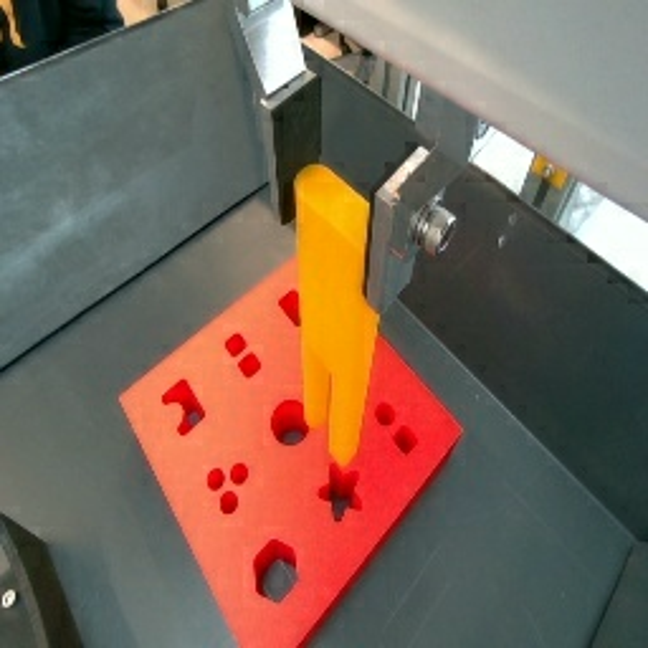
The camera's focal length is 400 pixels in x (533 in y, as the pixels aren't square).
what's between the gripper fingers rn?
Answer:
A yellow-orange peg with two prongs at its lower end is between the fingers.
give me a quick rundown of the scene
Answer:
A red board with variously shaped holes sits in a dark grey, walled bin. A gripper with two metal fingers has a yellow-orange forked piece upright above it. Some bright background is visible past the bin walls at the top.
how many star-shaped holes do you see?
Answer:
Just one.
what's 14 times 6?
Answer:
14 times 6 is 84.
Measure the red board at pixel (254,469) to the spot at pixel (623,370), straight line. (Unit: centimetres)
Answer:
Approx. 32.9cm
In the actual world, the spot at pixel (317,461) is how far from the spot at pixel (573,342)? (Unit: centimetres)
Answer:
Approx. 25.2cm
